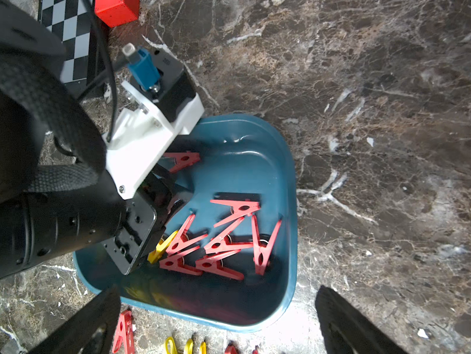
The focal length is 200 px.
Prompt: Which side edge of the image does the red block seen at (x=116, y=12) fail to be nearer to than the red clothespin seen at (x=210, y=264), left or right?
Response: right

Prompt: Suppose you stand behind the camera facing the same way. Which shoulder, right or left, is the red block seen at (x=116, y=12) closer to?
Response: left

Prompt: Which side, right or left, should the arm veer to avoid clipping the black-and-grey checkered board seen at (x=63, y=16)?
Response: right

Prompt: If a waterline drawn on the image rose steadily from its bottom edge, which of the red clothespin seen at (x=210, y=264) or the red block seen at (x=116, y=12) would it reach last?
Response: the red block

